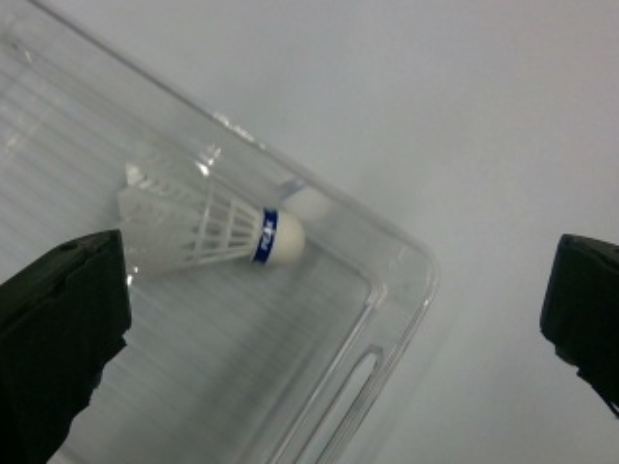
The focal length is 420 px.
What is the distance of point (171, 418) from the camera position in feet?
0.63

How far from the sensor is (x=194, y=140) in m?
0.22

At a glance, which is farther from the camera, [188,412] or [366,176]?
[366,176]

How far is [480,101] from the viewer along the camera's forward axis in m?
0.23

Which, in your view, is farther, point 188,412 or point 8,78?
point 8,78

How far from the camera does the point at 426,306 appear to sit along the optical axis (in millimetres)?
209

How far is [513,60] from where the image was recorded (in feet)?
0.79

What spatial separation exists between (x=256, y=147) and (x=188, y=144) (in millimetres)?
36

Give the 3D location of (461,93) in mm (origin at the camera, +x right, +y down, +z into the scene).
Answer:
(83, -76, 234)

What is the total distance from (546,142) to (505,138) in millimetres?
22

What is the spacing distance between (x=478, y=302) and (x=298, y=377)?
96 mm

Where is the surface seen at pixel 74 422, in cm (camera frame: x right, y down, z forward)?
(-10.9, 8.8, 18.9)

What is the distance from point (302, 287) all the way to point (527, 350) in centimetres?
11.4

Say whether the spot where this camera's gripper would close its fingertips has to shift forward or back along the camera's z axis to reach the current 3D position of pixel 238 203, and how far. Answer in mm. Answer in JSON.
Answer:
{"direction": "forward", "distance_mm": 93}

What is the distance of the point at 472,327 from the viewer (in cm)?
20.9

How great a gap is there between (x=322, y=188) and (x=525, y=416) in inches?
5.81

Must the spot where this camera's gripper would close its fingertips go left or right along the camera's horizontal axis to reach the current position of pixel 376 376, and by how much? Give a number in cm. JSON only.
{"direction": "right", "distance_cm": 2.6}

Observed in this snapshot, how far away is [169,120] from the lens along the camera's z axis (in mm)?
221

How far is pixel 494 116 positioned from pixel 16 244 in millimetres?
258

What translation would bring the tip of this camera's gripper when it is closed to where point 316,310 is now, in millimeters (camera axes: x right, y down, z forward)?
(-3, 31, 91)

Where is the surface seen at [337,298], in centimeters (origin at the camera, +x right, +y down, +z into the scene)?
(1.3, 3.3, 20.7)

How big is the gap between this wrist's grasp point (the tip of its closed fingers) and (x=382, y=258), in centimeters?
10.4

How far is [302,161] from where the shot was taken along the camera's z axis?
0.724 ft

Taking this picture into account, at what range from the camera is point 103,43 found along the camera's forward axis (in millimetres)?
227

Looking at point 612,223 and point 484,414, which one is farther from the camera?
point 612,223
